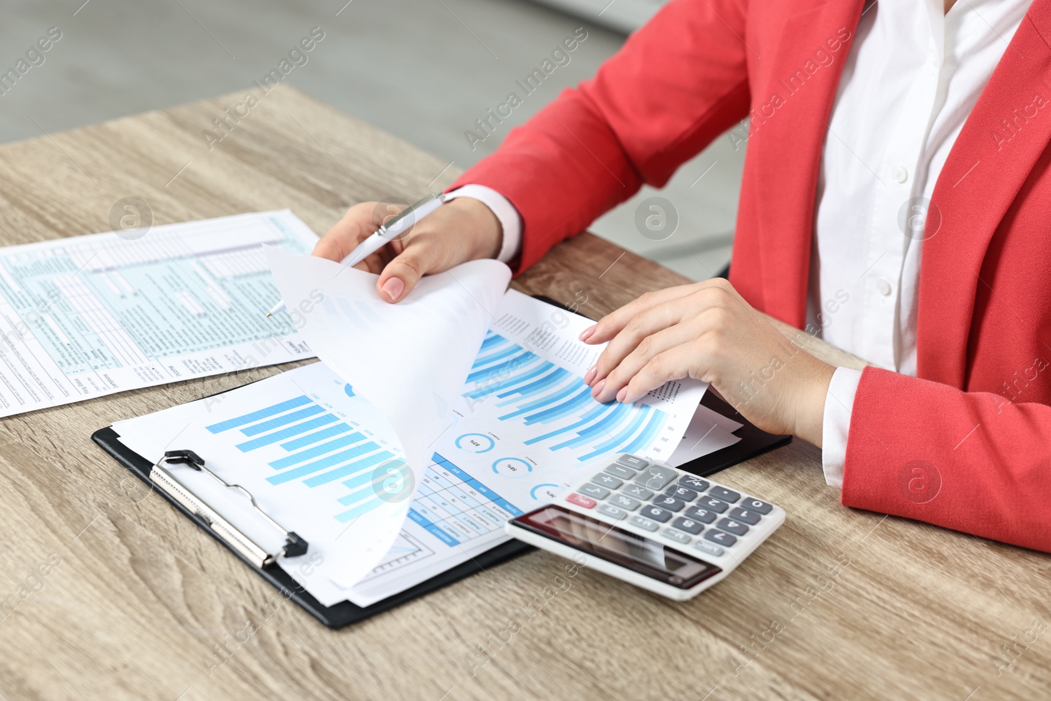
In reality, the silver pen is 1.2 cm wide.
The scene depth at the silver pen is 89.2 cm.
Measured end to end, the printed chart document at x=408, y=425 is approximately 32.0 cm.
The actual distance between the silver pen at x=387, y=234 and the printed chart document at x=408, y=425 is close to 19.8 cm.
